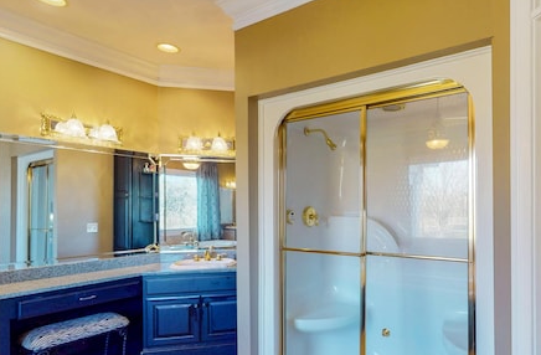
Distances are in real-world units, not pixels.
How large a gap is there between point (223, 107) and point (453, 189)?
2.35 metres

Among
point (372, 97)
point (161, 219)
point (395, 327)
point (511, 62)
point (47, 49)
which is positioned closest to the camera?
point (511, 62)

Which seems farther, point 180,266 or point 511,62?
point 180,266

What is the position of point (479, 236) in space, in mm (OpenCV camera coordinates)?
(944, 269, 1532)

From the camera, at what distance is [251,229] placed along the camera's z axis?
226cm

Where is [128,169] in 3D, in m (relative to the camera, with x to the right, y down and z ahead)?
(-1.30, -0.06, 3.23)

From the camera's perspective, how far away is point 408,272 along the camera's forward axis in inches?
94.1

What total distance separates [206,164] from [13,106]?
5.14 feet

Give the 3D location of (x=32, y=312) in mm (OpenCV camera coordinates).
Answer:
(-1554, 886, 2227)

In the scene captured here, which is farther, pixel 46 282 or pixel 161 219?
pixel 161 219

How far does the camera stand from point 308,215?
263 centimetres

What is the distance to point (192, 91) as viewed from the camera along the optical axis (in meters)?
3.61

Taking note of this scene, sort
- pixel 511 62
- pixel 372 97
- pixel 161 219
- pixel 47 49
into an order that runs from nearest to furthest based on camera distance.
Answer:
pixel 511 62
pixel 372 97
pixel 47 49
pixel 161 219

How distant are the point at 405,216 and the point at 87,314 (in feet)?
8.74

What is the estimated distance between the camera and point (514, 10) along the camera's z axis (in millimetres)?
1391

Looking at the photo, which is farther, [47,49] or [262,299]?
[47,49]

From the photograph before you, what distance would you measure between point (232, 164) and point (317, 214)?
122 cm

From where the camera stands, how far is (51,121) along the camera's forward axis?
2.80m

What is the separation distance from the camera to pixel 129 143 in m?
3.31

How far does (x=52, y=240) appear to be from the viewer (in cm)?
274

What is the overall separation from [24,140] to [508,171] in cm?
305

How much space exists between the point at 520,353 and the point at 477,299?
0.30m

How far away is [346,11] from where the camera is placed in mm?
1935
